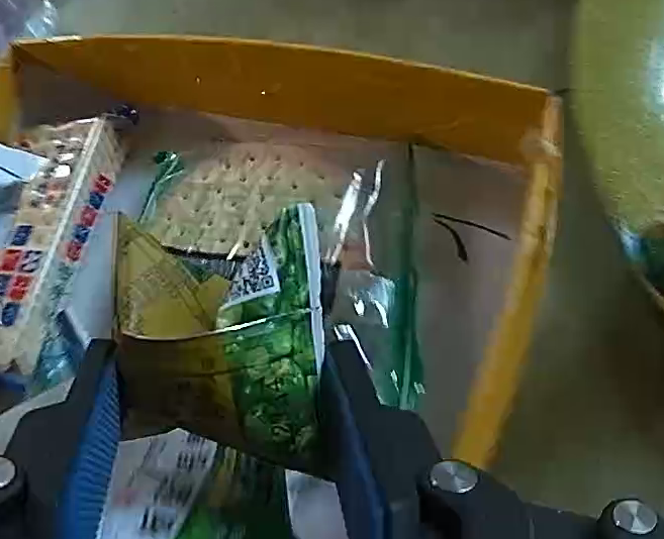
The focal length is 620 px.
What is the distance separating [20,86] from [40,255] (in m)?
0.099

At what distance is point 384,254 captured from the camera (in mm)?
172

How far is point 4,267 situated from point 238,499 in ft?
0.422

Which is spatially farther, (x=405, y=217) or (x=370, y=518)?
(x=405, y=217)

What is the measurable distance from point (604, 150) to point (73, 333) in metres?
0.190

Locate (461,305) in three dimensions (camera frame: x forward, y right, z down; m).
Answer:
(0.172, 0.036, 0.010)

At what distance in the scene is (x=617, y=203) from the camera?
0.658ft

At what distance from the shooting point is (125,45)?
0.695 feet

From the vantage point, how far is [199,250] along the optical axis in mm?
184

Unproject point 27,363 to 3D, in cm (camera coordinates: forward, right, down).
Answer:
(18.3, -9.7, 3.3)

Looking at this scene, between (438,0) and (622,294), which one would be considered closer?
(622,294)

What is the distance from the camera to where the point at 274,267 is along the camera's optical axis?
4.52 inches

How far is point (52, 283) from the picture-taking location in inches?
7.74

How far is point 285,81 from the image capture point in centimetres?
19.3

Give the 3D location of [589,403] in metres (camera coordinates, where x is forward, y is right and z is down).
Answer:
(0.190, 0.086, 0.045)

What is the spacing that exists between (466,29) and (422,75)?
0.100 m

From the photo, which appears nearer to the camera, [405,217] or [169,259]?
[169,259]

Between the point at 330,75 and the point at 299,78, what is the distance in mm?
12

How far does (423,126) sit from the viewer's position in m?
0.182

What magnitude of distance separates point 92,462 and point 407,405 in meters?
0.090

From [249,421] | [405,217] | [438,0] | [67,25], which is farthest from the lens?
[67,25]

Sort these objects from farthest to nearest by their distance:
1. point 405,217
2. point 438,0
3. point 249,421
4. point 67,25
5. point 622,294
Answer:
point 67,25, point 438,0, point 622,294, point 405,217, point 249,421

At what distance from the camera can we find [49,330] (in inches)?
7.44
